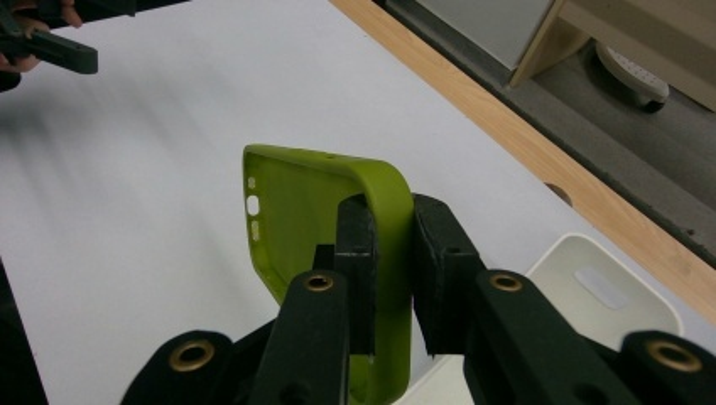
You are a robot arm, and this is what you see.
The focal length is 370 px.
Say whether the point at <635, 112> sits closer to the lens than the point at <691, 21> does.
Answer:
Nope.
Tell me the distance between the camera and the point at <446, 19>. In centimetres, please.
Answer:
162.6 cm.
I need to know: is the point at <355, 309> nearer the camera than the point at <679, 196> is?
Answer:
Yep.
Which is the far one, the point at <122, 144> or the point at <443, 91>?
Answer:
The point at <443, 91>.
